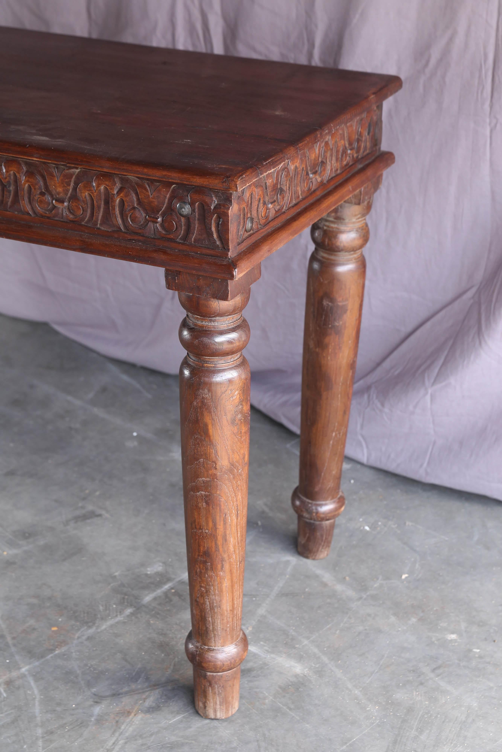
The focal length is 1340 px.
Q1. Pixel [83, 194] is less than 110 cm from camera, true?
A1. no

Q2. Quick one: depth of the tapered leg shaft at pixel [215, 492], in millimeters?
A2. around 1814 mm

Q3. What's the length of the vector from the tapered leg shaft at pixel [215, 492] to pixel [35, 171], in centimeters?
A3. around 48.9 cm

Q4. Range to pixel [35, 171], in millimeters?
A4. around 1717 mm

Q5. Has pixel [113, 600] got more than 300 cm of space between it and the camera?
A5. no

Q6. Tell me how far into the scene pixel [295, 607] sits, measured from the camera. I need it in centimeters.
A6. around 222.1 cm

